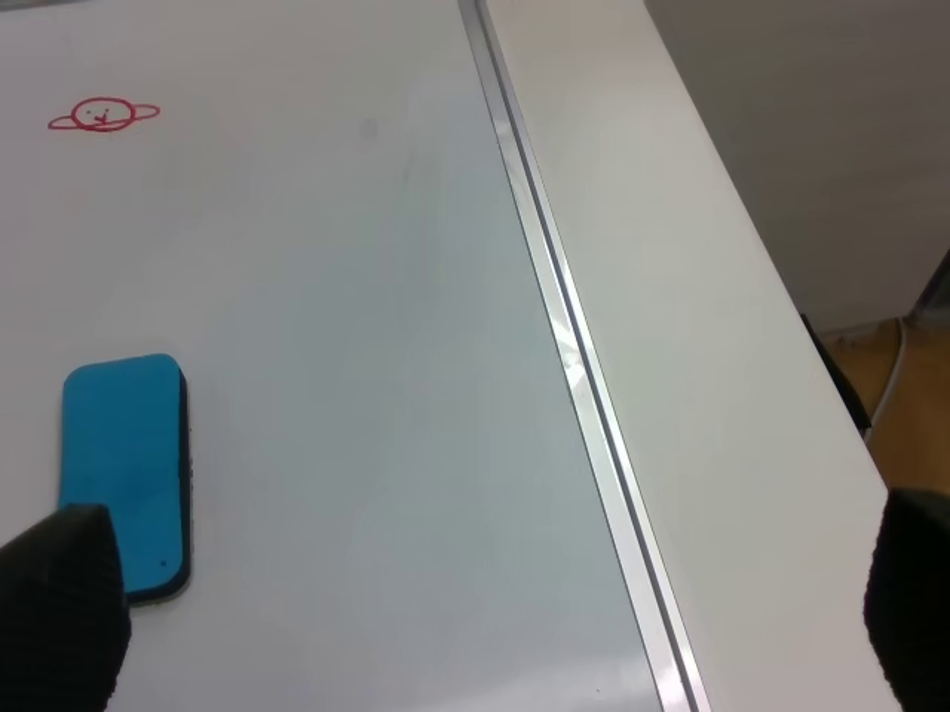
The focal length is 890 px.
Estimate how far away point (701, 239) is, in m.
0.497
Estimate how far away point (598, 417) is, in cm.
42.5
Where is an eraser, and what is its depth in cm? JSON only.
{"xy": [128, 475], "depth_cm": 39.9}
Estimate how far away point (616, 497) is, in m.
0.398
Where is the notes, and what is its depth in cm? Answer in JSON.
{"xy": [100, 116], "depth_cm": 58.1}
